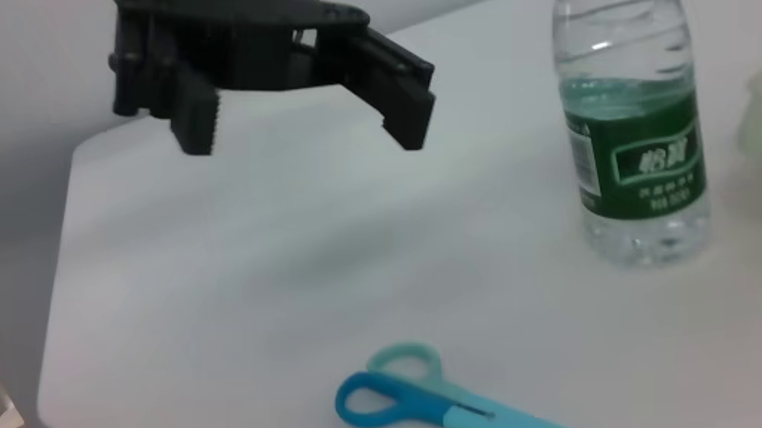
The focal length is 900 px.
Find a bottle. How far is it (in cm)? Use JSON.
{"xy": [632, 83], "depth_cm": 38.3}
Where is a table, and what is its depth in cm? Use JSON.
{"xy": [407, 268], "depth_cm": 47.8}
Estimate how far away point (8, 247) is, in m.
0.809
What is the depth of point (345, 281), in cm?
48.1
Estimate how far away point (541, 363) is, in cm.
38.5
